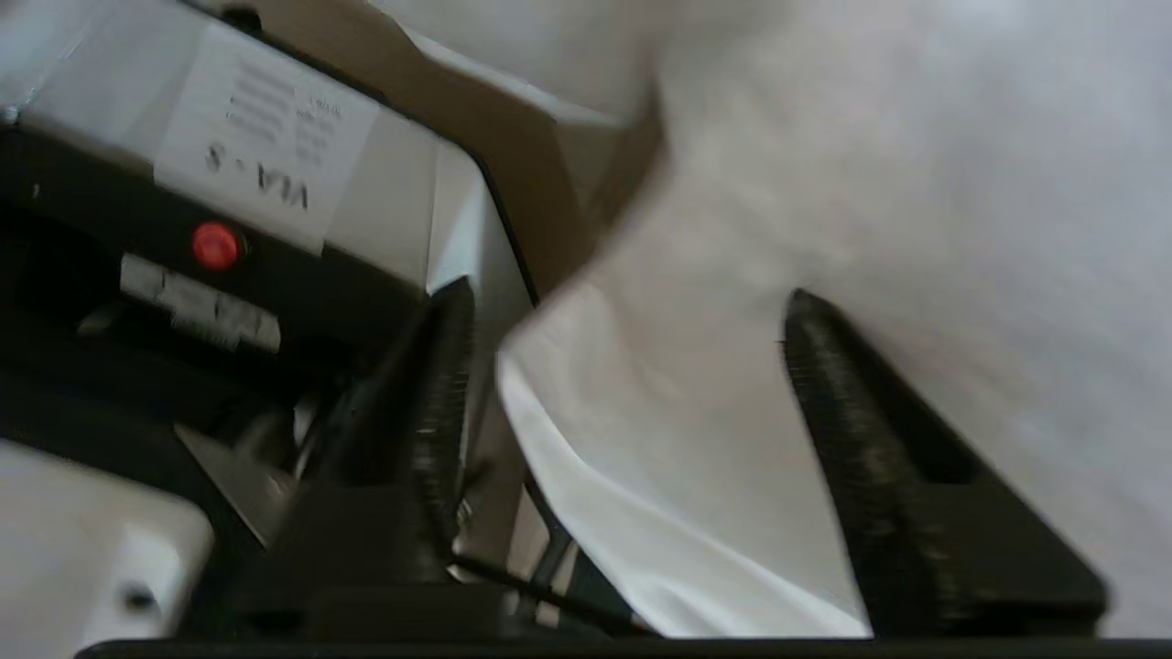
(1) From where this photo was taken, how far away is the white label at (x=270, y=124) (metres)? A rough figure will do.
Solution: 0.36
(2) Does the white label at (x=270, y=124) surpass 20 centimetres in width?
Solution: Nope.
